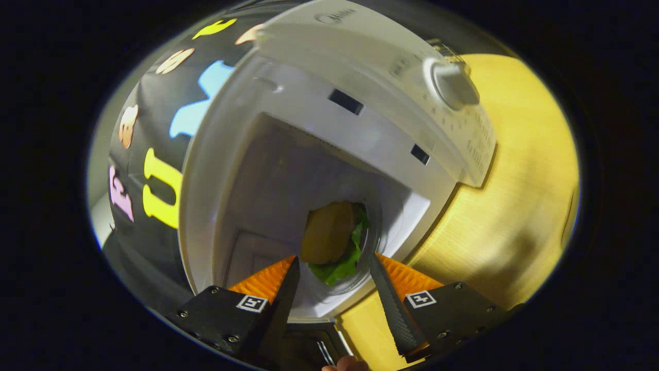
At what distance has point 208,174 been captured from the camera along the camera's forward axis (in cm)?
7.4

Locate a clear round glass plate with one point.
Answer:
(373, 242)

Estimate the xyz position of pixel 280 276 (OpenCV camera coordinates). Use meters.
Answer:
(-0.037, 0.067, 0.099)

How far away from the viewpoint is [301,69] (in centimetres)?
6.7

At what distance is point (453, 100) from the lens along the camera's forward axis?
0.07 metres

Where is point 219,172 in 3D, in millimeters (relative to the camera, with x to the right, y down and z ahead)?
(-64, -12, 78)

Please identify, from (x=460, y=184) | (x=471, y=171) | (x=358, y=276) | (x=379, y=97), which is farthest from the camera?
(x=358, y=276)

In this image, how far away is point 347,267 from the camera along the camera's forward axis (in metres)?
0.18

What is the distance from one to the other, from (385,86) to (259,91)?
0.227 ft

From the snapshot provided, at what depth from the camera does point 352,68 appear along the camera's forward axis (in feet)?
0.22

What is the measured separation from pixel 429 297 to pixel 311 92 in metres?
0.14

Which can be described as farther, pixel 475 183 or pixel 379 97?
pixel 475 183

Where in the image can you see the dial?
(453, 85)

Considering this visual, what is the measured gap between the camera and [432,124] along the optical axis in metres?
0.09

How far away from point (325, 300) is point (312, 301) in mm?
27

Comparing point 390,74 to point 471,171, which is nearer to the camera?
point 390,74

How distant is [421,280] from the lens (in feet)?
0.27

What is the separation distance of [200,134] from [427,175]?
173 millimetres

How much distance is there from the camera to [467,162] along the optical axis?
0.12 meters
